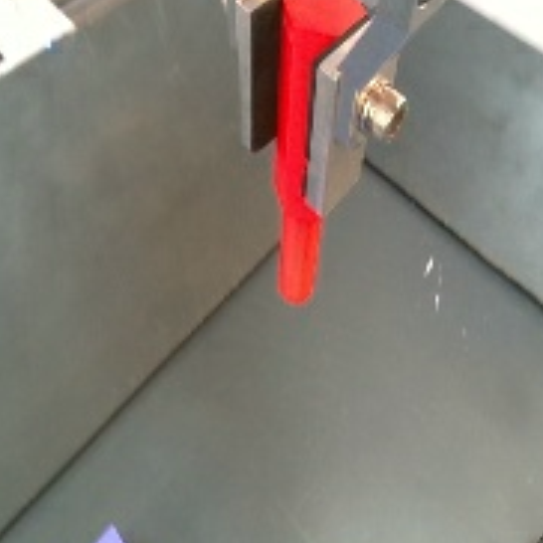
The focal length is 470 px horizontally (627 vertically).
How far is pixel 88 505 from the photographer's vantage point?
351 mm

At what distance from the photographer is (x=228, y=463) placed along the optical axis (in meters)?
0.364

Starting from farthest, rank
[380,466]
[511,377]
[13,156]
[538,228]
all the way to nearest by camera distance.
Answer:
[538,228]
[511,377]
[380,466]
[13,156]

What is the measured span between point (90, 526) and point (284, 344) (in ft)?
0.602

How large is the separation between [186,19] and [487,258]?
1.059ft

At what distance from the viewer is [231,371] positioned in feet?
1.313

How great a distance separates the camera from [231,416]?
1.253ft

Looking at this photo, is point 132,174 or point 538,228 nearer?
point 132,174

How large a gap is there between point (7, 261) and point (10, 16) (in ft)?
0.696

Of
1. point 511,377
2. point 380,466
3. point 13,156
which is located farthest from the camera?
point 511,377

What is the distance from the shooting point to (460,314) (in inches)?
16.65

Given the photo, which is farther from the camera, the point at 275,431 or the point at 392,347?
the point at 392,347

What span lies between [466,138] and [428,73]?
0.063 metres

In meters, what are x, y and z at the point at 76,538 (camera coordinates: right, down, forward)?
(-0.142, 0.145, 0.341)

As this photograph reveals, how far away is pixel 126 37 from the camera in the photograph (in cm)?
37.1

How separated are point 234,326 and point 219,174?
103mm

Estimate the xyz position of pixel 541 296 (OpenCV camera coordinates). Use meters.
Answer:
(0.244, 0.017, 0.421)

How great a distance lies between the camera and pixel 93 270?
36.3cm

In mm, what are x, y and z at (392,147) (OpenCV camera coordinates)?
(127, -98, 490)

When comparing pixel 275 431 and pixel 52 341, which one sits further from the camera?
pixel 275 431

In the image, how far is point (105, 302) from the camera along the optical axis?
369 mm

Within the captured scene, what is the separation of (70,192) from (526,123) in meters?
0.393

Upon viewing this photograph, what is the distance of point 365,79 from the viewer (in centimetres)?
10.8
